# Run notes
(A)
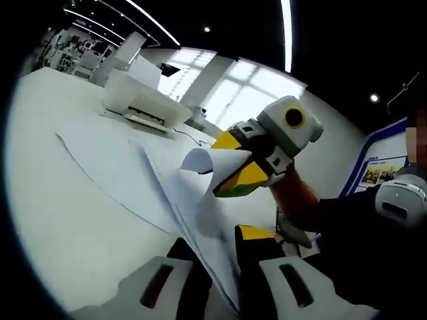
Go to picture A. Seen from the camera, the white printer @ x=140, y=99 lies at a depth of 0.44 meters.
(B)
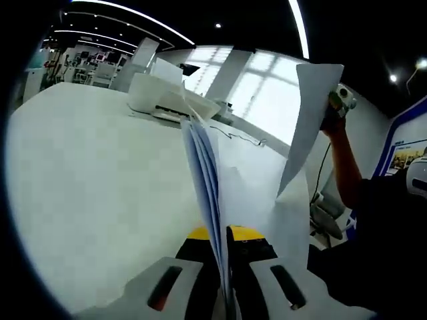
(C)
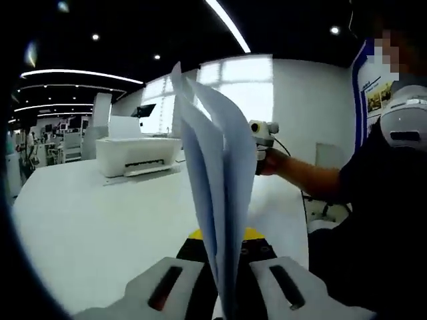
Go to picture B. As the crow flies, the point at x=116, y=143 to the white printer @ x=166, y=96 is 0.36 meters.
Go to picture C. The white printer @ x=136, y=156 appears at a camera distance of 0.54 meters.
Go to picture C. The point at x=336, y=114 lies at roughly 1.80 meters from the camera.
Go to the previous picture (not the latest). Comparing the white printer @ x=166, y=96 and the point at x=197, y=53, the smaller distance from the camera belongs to the white printer @ x=166, y=96.
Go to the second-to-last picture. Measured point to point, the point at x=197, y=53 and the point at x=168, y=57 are 1.86 meters apart.
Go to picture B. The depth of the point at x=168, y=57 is 4.34 meters.
